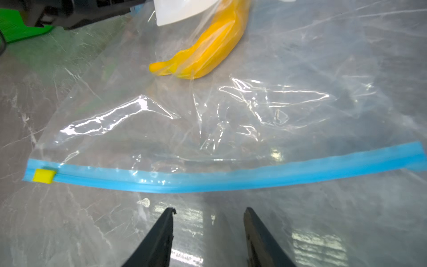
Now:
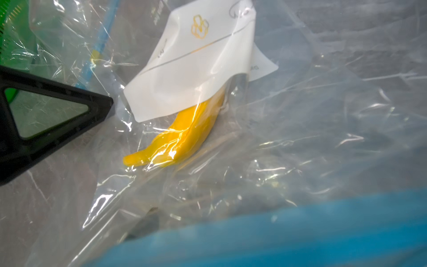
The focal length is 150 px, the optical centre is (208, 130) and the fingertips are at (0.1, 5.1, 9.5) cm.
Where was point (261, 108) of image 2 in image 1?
[303, 34]
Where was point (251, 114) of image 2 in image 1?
[292, 39]
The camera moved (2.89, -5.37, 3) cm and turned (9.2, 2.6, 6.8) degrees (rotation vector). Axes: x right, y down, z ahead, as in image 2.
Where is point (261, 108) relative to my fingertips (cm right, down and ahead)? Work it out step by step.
Match in image 1: (303, 34)
Lens distortion: small, but non-square pixels can throw off triangulation
Depth by eye ~ 13.0 cm
Right of the camera = (x - centre x) * depth / focal length = (261 - 208) * 13.0 / 150 = 4.6 cm
Down from the camera = (y - centre y) * depth / focal length = (108 - 130) * 13.0 / 150 = -1.9 cm
Offset = (right, down, depth) - fingertips = (4.6, -1.9, 13.0) - (0.1, 5.1, 9.5) = (4.5, -7.0, 3.5) cm
Between the fingers? no
